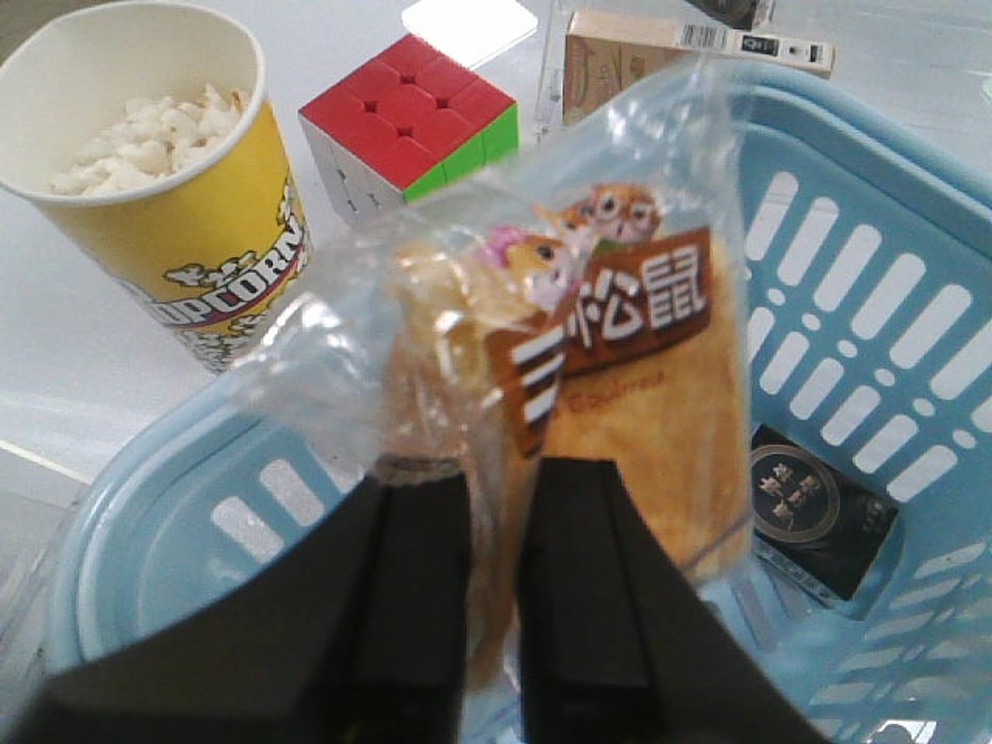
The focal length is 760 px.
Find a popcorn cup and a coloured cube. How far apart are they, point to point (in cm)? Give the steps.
Popcorn cup: at (208, 241), depth ≈ 33.1 cm
Coloured cube: at (411, 123), depth ≈ 41.8 cm
Difference in the image plane ≈ 10.9 cm
Depth difference = 41.8 − 33.1 = 8.7 cm
Straight-line distance = √(difference in the image plane² + depth difference²) = √(10.9² + 8.7²) = 13.9 cm
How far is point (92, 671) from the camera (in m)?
0.064
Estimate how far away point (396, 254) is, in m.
0.113
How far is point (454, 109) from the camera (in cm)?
42.3
